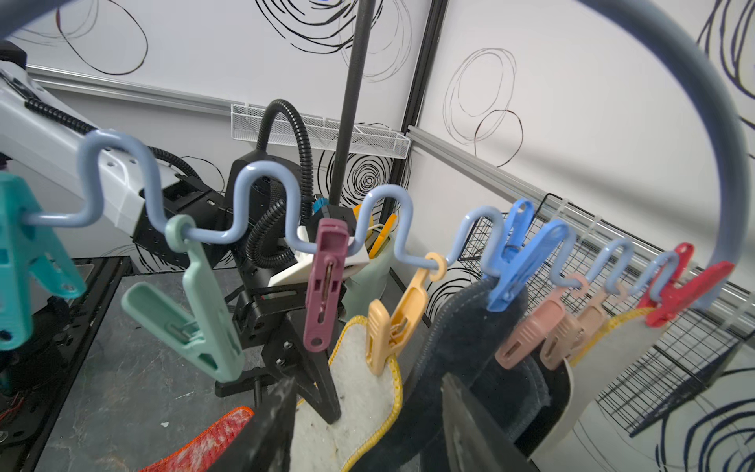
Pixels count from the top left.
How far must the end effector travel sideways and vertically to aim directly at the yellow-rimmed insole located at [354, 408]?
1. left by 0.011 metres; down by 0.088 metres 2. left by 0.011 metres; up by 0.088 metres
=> 1
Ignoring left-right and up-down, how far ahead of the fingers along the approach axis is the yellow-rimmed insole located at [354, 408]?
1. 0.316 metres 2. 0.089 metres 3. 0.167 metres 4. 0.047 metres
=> 4
